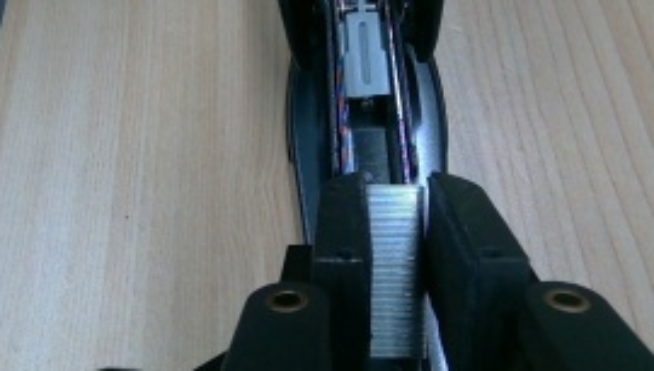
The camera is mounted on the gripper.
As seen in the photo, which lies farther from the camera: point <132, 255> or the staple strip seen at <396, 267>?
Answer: Probably point <132, 255>.
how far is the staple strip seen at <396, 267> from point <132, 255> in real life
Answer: About 10.6 centimeters apart.
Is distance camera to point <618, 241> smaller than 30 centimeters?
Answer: yes
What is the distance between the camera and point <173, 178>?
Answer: Around 18.4 centimeters.
